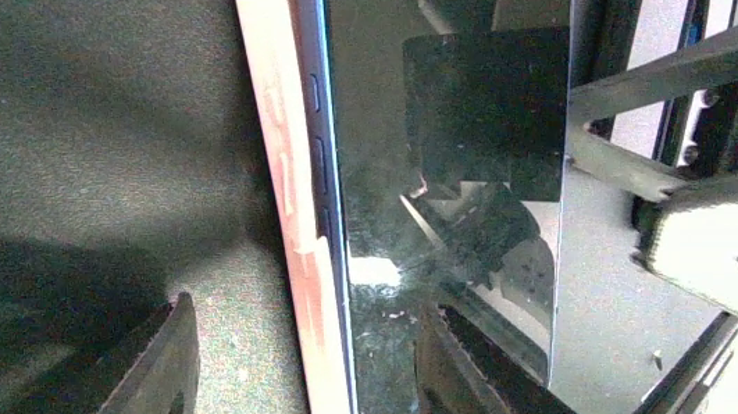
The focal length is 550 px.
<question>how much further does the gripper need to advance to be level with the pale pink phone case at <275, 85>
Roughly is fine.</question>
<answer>2cm</answer>
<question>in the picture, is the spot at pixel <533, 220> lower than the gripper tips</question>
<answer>no</answer>
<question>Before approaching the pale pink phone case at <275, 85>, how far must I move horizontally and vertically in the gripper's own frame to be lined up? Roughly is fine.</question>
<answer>1cm left; 4cm up</answer>
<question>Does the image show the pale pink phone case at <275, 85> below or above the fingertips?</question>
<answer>above</answer>
